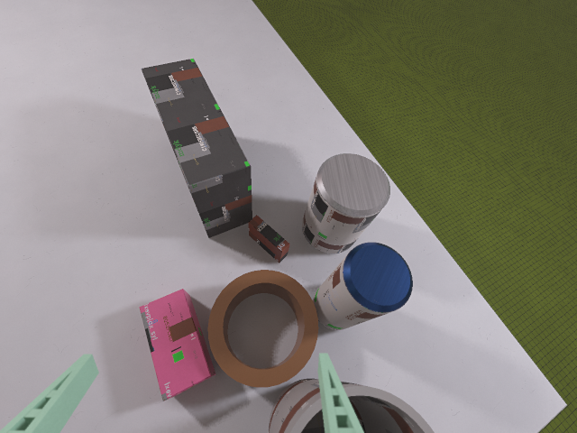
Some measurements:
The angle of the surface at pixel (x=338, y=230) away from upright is 0°.
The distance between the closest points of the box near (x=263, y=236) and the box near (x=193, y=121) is 12 millimetres.
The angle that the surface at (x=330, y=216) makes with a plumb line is 0°.
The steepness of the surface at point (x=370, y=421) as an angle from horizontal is 88°.
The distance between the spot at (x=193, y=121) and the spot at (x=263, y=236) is 139 millimetres.
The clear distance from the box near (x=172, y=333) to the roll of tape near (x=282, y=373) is 8 millimetres.
